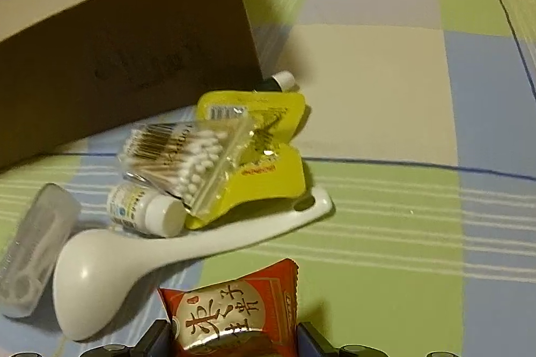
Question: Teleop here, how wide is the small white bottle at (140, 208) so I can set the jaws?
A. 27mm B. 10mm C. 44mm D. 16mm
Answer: A

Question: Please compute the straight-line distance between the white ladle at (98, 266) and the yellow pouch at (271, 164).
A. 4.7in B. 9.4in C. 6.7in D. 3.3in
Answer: A

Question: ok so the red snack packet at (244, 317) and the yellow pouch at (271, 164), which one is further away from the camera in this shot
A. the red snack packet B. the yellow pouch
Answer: B

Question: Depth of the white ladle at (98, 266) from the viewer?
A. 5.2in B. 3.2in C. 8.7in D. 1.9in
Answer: C

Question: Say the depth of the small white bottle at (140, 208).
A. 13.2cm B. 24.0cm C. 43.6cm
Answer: B

